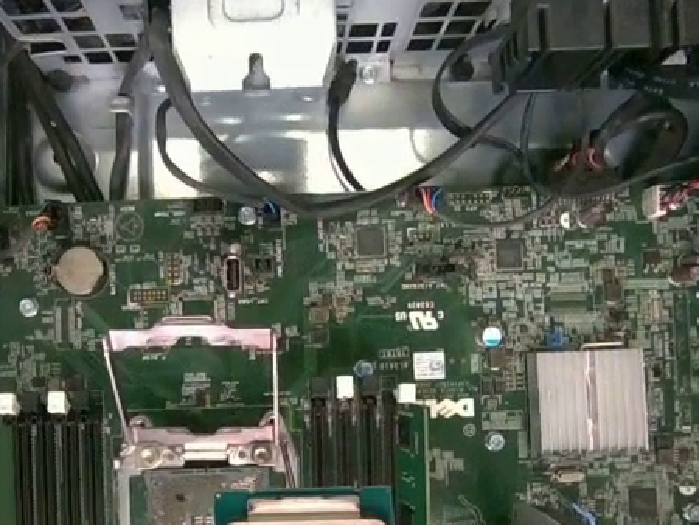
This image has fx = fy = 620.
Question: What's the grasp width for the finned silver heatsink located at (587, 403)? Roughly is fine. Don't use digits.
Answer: five centimetres

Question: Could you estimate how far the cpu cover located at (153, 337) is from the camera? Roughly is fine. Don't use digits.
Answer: twenty-six centimetres

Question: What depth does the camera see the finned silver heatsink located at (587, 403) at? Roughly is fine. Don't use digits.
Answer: twenty-five centimetres

